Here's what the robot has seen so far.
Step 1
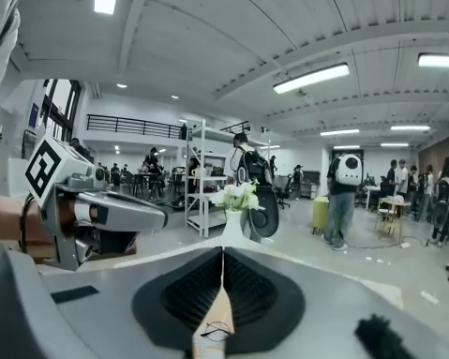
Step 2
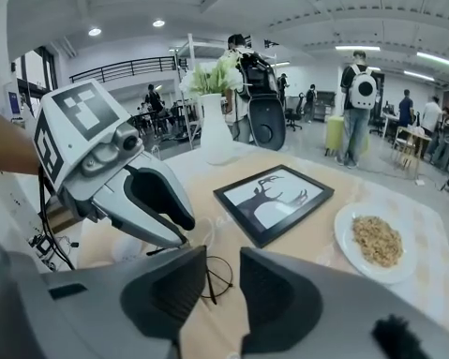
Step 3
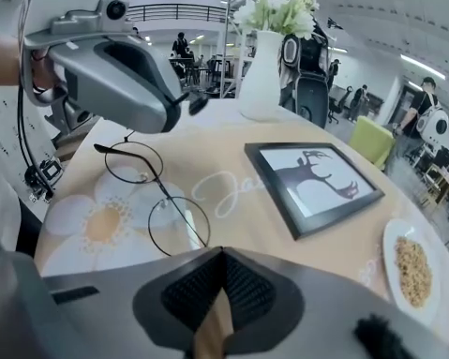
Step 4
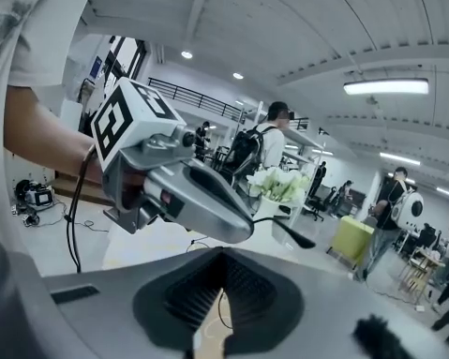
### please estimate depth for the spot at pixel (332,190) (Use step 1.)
Approx. 1.77 meters.

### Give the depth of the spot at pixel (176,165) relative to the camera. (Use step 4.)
Approx. 0.14 meters.

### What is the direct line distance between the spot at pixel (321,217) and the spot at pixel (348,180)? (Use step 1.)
Approx. 0.97 meters.

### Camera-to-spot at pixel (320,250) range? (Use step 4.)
Approx. 2.06 meters.

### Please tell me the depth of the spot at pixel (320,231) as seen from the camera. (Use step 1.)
Approx. 2.28 meters.

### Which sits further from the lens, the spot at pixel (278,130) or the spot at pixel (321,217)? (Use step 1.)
The spot at pixel (278,130).

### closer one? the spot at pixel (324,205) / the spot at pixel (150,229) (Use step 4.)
The spot at pixel (150,229).

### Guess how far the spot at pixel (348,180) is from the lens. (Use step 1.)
Approx. 1.51 meters.

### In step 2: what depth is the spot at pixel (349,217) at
Approx. 0.18 meters.

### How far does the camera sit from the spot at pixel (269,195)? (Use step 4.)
Approx. 0.41 meters.

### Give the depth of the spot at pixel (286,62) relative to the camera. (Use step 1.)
Approx. 1.52 meters.

